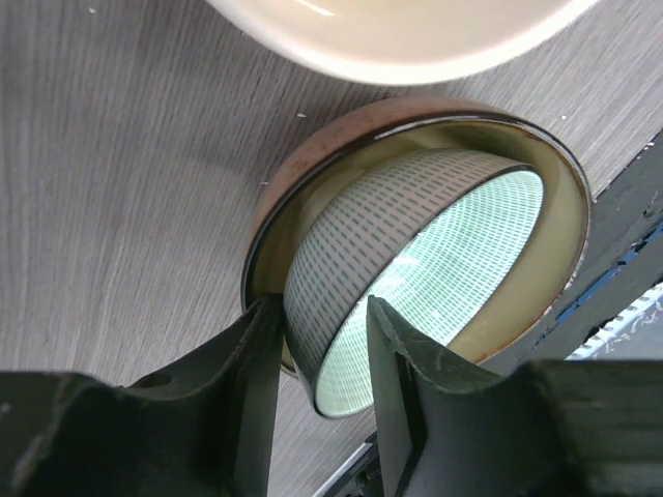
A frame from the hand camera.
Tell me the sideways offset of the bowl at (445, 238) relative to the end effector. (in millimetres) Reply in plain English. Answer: For the fingers to line up with the bowl at (445, 238), the hand should shift 54 mm to the right.
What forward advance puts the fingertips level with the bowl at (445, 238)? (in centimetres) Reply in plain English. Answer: In the pointing direction, the distance still to close between the jaws and the bowl at (445, 238) is 3.7 cm.
